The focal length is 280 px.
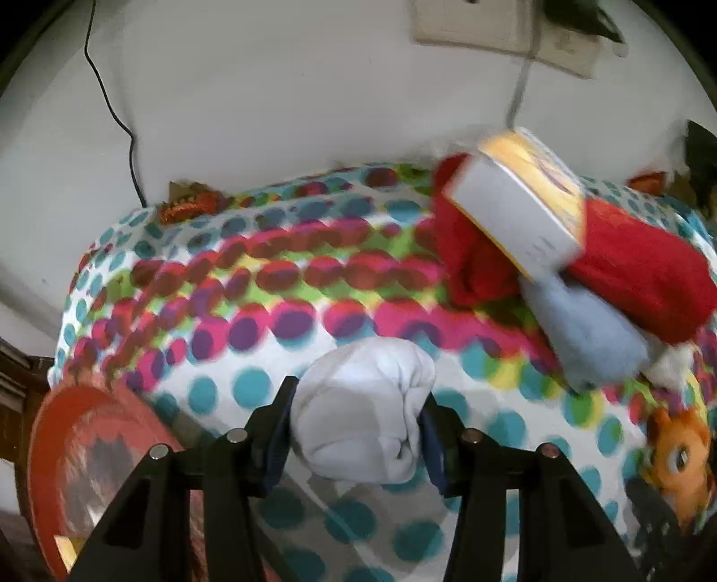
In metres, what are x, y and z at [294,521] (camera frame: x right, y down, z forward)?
(-0.028, 0.102, 0.101)

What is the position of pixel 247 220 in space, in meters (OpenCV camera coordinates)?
(-0.086, -0.071, 0.203)

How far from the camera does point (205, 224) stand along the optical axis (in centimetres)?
21.2

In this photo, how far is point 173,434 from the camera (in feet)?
0.417

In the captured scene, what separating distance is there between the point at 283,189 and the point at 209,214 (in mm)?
75

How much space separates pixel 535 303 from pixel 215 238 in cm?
22.4

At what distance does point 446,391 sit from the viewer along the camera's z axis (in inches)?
4.85

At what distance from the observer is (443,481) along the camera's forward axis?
6.4cm

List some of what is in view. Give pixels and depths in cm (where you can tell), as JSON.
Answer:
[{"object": "red-rimmed tray", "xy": [67, 456]}, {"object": "rolled white sock", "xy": [365, 410], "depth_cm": 8.1}, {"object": "polka-dot cloth", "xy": [251, 313], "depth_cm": 15.8}]

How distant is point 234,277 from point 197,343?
51 millimetres

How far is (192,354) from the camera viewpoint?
0.151m

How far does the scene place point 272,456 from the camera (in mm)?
72

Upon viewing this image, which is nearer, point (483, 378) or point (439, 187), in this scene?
point (483, 378)

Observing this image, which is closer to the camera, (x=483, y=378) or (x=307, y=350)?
(x=483, y=378)

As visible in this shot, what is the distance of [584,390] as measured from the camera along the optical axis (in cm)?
10.2

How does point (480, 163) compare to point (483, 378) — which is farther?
point (483, 378)

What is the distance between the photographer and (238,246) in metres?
0.188

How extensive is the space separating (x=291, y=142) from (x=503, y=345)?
215mm
